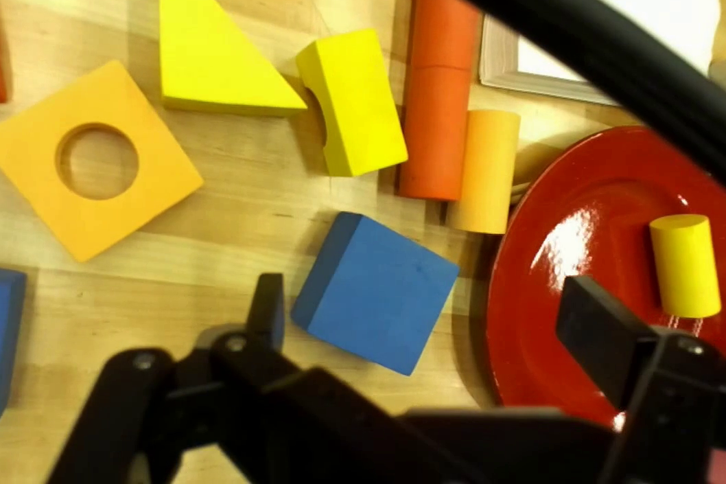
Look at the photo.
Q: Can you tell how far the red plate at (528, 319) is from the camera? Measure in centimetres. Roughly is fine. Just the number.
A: 39
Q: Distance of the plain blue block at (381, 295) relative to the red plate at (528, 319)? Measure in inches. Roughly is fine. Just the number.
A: 6
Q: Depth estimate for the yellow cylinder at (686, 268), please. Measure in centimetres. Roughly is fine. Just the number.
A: 40
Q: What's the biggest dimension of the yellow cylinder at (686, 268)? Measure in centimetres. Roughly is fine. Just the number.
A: 8
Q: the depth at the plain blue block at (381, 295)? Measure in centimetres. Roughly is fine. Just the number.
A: 30
